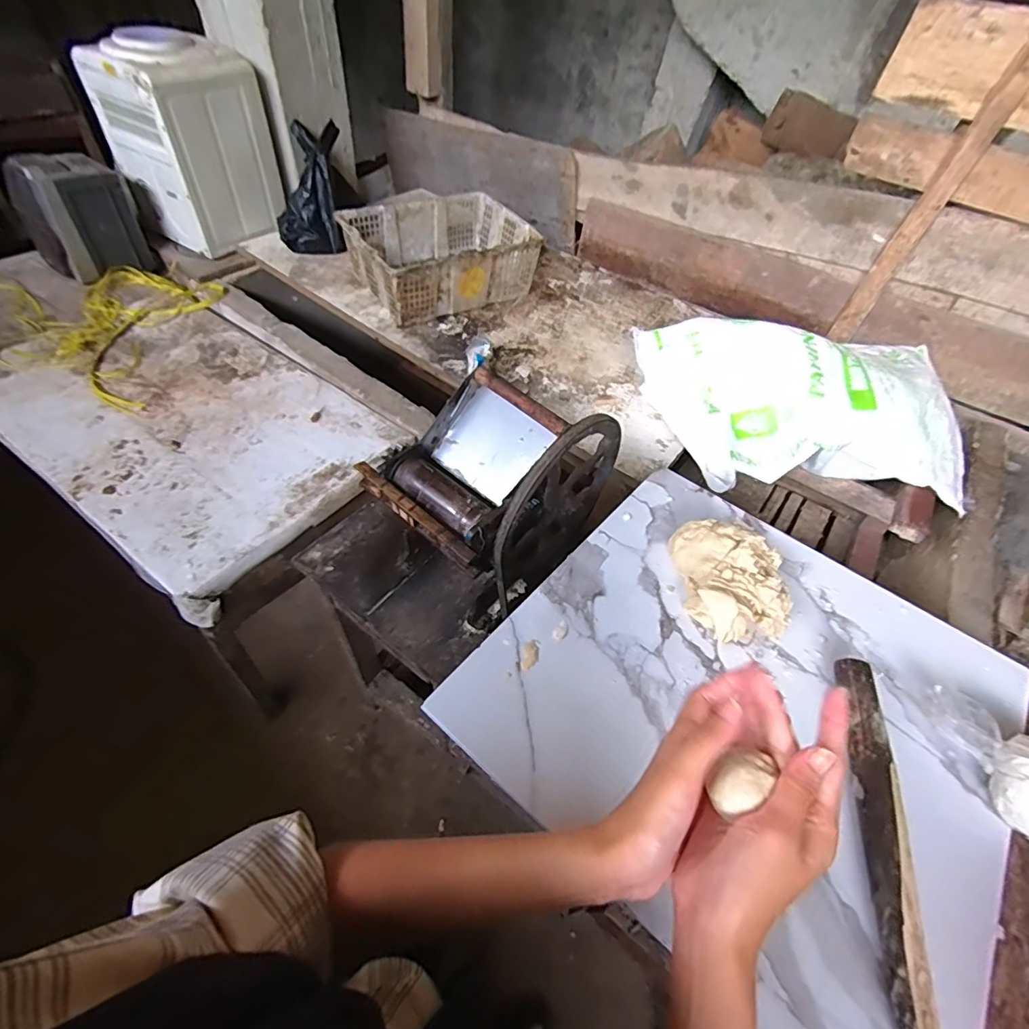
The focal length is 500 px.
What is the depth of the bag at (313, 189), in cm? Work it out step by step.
Edges: (299, 121), (306, 254)
True size ≈ 38.1 cm
Apparent size = sqrt((306 - 299)^2 + (254 - 121)^2) = 133 px
Distance from the camera = focal length * true size / apparent size = 500 * 38.1 / 133 = 143.2 cm
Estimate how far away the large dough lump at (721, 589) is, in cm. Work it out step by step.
Edges: (726, 520), (726, 644)
True size ≈ 14.9 cm
Apparent size = 644 - 520 = 124 px
Distance from the camera = focal length * true size / apparent size = 500 * 14.9 / 124 = 60.1 cm
